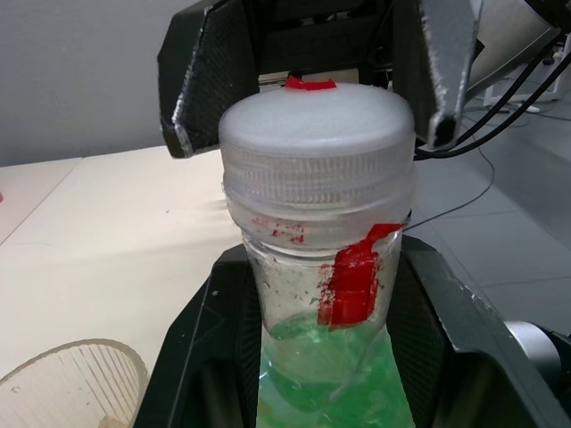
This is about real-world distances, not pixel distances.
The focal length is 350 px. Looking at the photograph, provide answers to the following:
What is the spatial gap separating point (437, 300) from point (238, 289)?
0.04 metres

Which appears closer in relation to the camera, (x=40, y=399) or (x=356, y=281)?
(x=356, y=281)

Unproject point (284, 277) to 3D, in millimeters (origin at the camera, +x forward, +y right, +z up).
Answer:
(66, 0, -12)

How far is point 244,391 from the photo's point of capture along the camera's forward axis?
0.06m

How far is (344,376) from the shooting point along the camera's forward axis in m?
0.08

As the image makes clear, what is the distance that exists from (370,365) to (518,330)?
390mm

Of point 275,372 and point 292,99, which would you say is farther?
point 275,372

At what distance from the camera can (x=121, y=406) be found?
16.7cm

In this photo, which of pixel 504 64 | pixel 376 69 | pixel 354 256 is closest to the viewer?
pixel 354 256

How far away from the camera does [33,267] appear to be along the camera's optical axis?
35.7 cm

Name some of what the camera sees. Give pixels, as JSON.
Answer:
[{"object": "glass", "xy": [62, 379]}]

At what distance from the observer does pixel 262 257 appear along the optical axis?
66 millimetres

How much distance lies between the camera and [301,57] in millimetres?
113

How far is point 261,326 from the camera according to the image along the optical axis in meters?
0.08

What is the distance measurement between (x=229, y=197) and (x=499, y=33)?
25.2cm

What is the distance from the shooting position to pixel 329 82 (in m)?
0.07

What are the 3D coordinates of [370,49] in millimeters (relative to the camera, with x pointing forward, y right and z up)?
(109, 26, 51)

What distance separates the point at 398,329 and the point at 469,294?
18 mm
